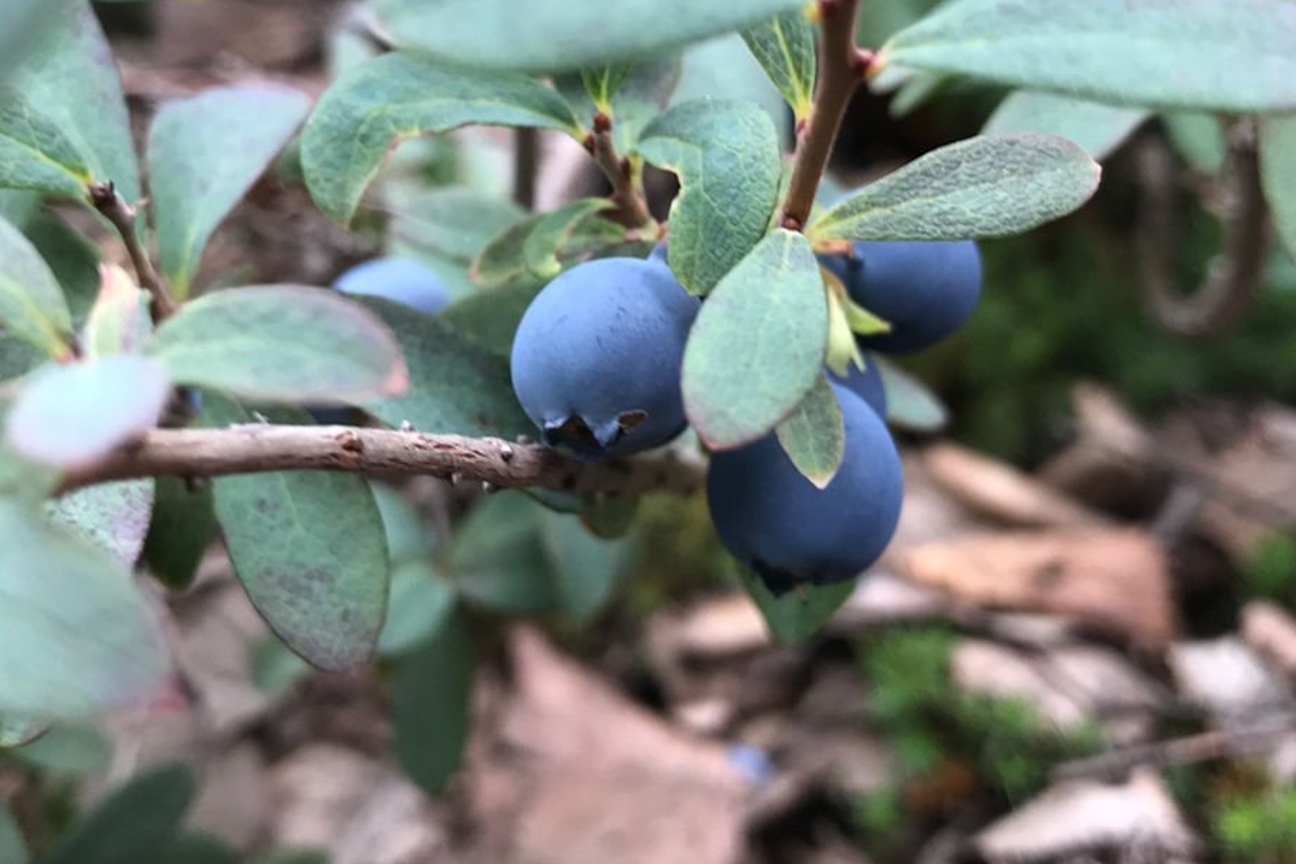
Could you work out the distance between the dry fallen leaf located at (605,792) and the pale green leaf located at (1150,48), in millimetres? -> 160 millimetres
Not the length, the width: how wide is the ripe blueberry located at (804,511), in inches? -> 0.4 inches
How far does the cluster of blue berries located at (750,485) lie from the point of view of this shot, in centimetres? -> 11.5 centimetres
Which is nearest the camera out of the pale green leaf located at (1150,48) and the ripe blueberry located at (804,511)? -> the pale green leaf
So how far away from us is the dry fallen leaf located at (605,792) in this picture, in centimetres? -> 22.9 centimetres
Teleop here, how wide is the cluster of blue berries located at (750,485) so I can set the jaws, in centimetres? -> 2.3 centimetres
